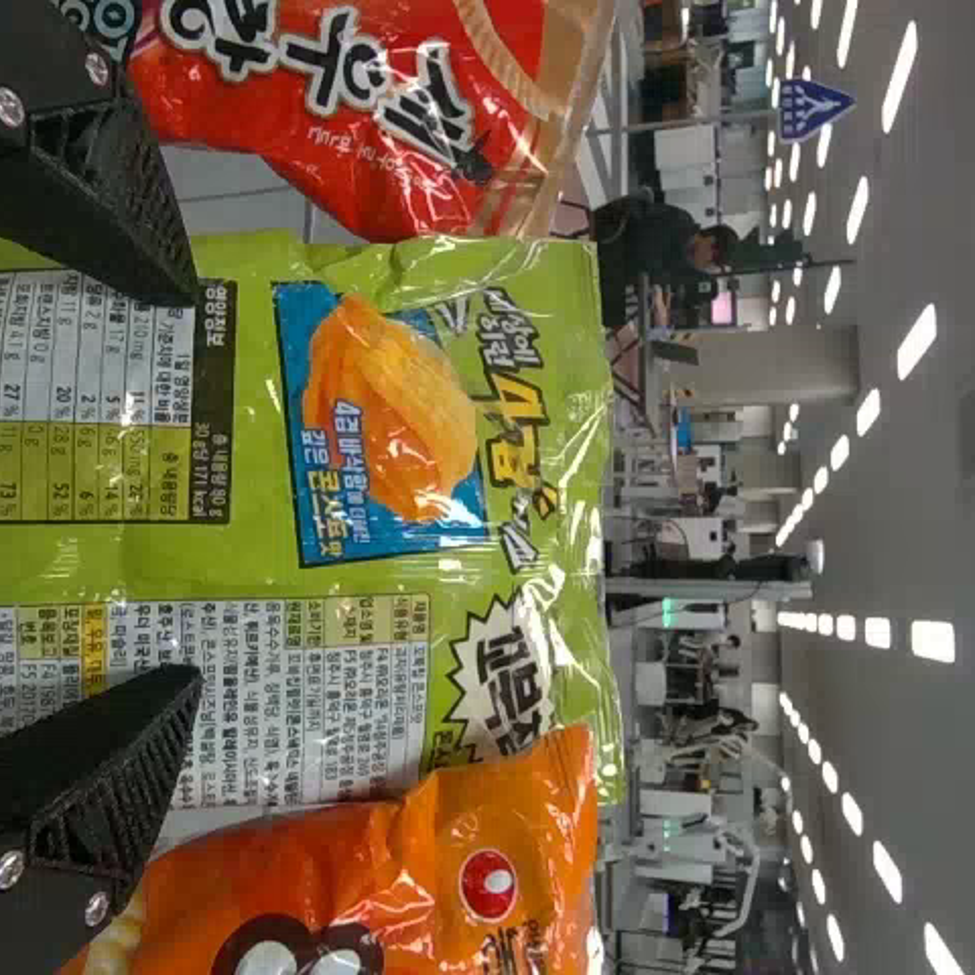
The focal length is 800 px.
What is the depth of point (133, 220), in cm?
13.9
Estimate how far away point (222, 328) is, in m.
0.19
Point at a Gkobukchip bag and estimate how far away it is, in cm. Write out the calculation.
Location: (311, 486)
Endpoints: (236, 236), (236, 803)
Apparent size = 803 - 236 = 567 px
Physical size ≈ 13.8 cm
Distance = focal length × physical size / apparent size = 800 × 13.8 / 567 = 19.5 cm
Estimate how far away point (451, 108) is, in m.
0.23
